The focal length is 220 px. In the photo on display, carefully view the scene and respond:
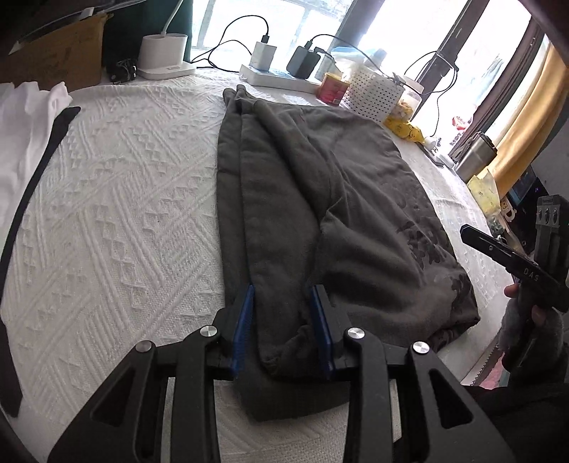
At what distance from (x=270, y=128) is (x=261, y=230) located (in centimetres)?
11.1

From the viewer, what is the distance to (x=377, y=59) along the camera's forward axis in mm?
314

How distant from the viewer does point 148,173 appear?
0.15 meters

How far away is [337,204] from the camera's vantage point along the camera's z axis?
16.2cm

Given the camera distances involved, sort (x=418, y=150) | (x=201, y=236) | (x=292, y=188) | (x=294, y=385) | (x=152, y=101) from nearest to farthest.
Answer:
(x=294, y=385) < (x=201, y=236) < (x=292, y=188) < (x=152, y=101) < (x=418, y=150)

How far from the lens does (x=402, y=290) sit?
139mm

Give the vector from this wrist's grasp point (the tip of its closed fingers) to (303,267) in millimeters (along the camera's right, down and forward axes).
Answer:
(13, -15, 6)

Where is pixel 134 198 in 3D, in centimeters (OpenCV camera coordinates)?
(-10.9, -2.8, 13.1)

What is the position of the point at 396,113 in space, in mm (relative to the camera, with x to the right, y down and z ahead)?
(265, -285, 399)

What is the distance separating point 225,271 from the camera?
12.9cm

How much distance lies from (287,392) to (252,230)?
0.10 m

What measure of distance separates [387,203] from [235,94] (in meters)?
0.23

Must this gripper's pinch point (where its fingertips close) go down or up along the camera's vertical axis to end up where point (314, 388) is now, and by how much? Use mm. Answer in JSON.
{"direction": "down", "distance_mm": 48}

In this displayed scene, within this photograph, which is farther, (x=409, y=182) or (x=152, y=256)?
(x=409, y=182)

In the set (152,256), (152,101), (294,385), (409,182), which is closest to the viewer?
(294,385)

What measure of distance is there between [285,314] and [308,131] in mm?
205

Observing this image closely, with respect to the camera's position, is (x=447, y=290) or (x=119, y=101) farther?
(x=119, y=101)

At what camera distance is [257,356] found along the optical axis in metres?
0.10

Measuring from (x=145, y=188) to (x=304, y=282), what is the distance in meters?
0.14

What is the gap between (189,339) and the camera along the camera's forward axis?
0.07 meters

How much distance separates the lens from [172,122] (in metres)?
0.19

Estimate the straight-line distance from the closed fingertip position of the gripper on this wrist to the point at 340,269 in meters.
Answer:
0.04

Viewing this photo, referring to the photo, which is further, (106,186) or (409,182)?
(409,182)

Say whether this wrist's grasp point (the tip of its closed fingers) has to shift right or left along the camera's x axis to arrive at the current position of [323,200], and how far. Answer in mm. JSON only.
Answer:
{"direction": "right", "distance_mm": 31}

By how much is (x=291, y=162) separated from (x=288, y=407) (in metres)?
0.18

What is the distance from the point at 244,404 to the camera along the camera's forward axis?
0.294 ft

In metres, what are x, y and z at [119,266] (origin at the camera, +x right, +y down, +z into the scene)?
(-0.099, 0.018, 0.104)
